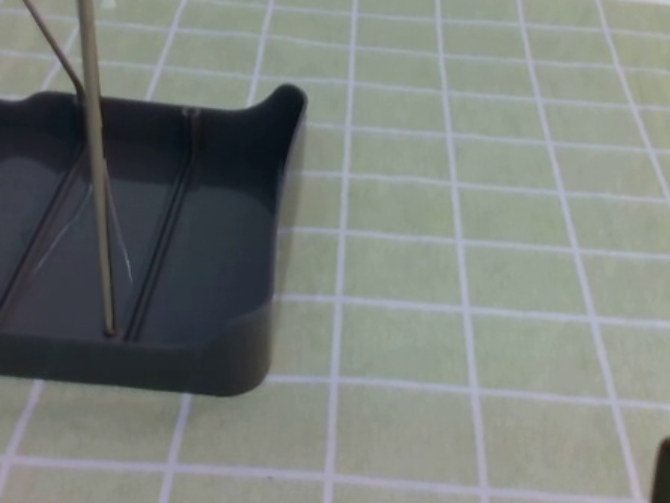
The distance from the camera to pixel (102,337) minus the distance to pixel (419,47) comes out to -7.0 in.
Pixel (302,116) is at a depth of 15.2 in.
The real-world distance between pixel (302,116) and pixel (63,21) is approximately 7.2 in.
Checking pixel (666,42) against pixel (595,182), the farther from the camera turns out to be pixel (666,42).
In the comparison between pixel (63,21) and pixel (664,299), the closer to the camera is pixel (664,299).
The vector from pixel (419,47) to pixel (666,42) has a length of 6.2 in.
